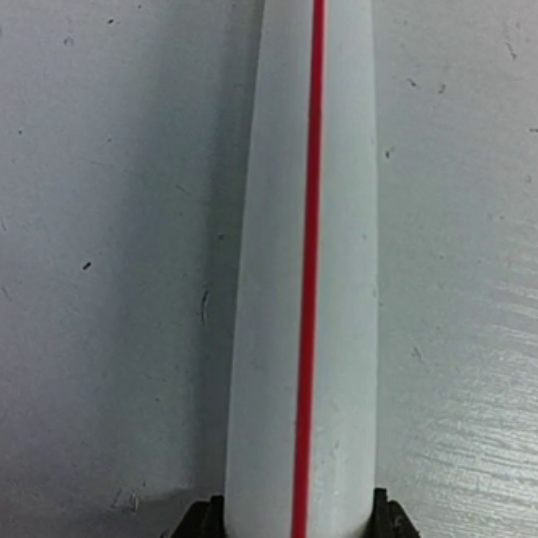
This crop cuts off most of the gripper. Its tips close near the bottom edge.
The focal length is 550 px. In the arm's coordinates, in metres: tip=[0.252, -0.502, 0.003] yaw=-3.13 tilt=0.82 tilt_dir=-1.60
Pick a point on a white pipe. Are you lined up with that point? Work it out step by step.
White pipe: pixel (265, 380)
Where the gripper would land if lowered vertically: (300, 517)
Offset right in the picture ≈ -0.007 m
Offset up in the picture ≈ 0.027 m
Picture right, in the arm's axes = (cos(yaw), sin(yaw)) = (cos(-3.13), sin(-3.13)) = (-1.000, -0.012)
Picture up, in the arm's axes = (-sin(yaw), cos(yaw)) = (0.012, -1.000)
Move = offset right · picture right + offset up · picture up = -0.007 · (-1.000, -0.012) + 0.027 · (0.012, -1.000) = (0.007, -0.027) m
New position = tip + move = (0.252, -0.502) + (0.007, -0.027) = (0.259, -0.529) m
Distance to move = √(0.007² + (-0.027)²) = 0.028 m
Lined up (within 0.02 m)? 0.028 ≥ 0.02, so no
